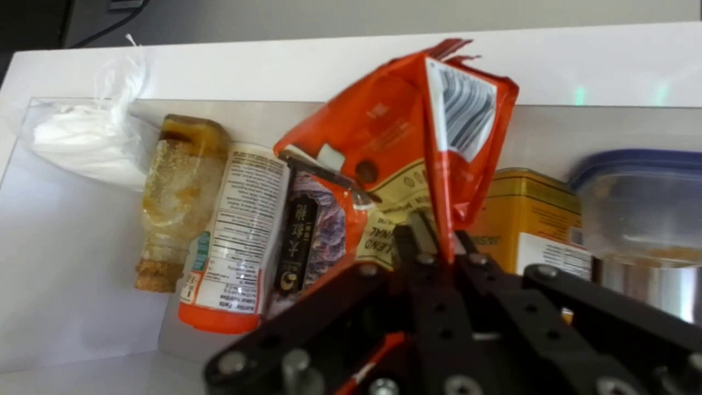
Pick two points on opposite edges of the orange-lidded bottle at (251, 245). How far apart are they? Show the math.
True size ≈ 5.6 cm
Opposite edges: (210, 231), (278, 255)
Size in the image = sqrt((278 - 210)^2 + (255 - 231)^2) = 72 px
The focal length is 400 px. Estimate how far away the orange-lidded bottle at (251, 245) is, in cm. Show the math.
Depth = focal length * true size / size in the image = 400 * 5.6 / 72 = 31.1 cm
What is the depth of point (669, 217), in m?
0.209
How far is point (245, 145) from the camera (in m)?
0.306
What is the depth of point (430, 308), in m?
0.098
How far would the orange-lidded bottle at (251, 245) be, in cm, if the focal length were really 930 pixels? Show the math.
Depth = focal length * true size / size in the image = 930 * 5.6 / 72 = 72.3 cm
